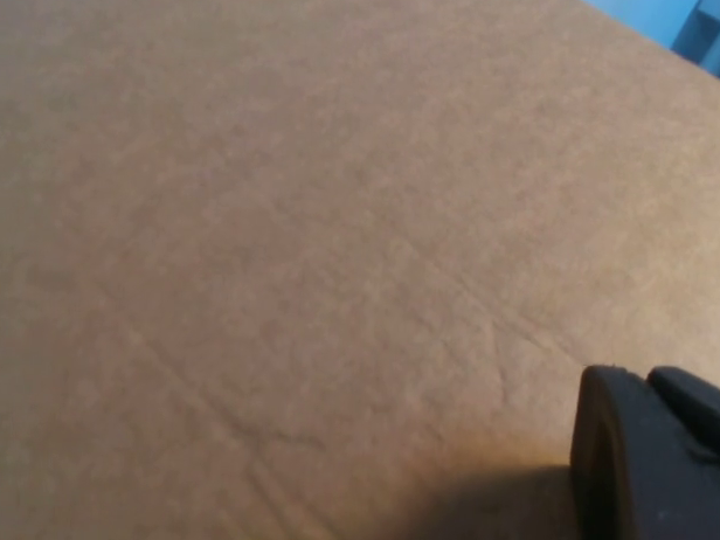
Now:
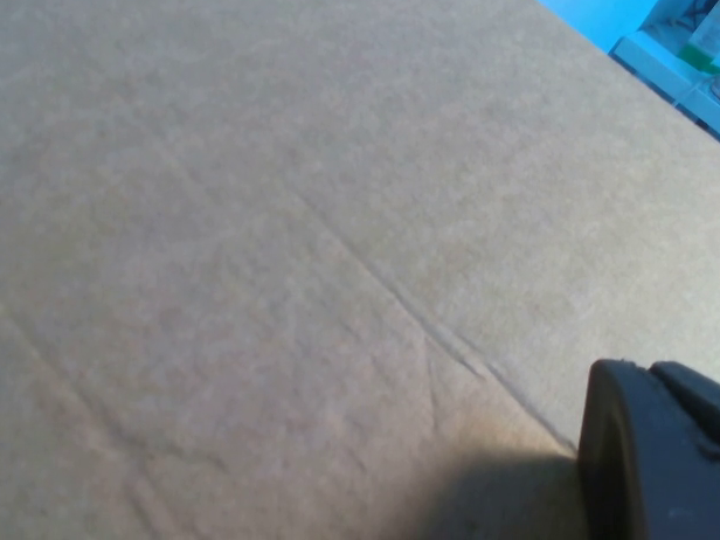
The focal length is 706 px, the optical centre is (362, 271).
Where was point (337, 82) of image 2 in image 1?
[395, 106]
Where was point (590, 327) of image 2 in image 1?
[651, 297]
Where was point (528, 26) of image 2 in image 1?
[575, 23]
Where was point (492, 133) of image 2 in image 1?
[544, 130]
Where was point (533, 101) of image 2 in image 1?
[583, 93]
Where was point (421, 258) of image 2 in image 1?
[483, 252]
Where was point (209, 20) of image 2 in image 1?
[280, 70]
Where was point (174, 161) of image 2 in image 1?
[262, 196]
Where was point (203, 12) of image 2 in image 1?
[275, 64]
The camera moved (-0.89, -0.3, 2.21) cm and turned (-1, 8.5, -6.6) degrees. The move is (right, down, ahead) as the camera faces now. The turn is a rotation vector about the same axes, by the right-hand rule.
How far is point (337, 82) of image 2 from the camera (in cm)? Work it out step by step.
Match in image 1: (395, 106)
Lens distortion: small
Without the rotation = (395, 106) rotated by (1, -8.5, 6.6) degrees = (310, 91)
Disparity in x = 310 - 337 = -27 px
Pixels from centre = 310 - 362 = -52 px
Depth = (focal length * move right - pixels from centre * move ahead) / disparity = (706 * (-0.89) - (-52) * 2.21) / (-27) = (-628.34 - (-114.92)) / (-27) = -513.42 / (-27) = 19.0 cm
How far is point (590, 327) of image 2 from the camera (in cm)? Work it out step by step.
Match in image 1: (651, 297)
Lens distortion: small
Without the rotation = (651, 297) rotated by (1, -8.5, 6.6) degrees = (531, 309)
Disparity in x = 531 - 590 = -59 px
Pixels from centre = 531 - 362 = 169 px
Depth = (focal length * move right - pixels from centre * move ahead) / disparity = (706 * (-0.89) - 169 * 2.21) / (-59) = (-628.34 - 373.49) / (-59) = -1001.83 / (-59) = 17.0 cm
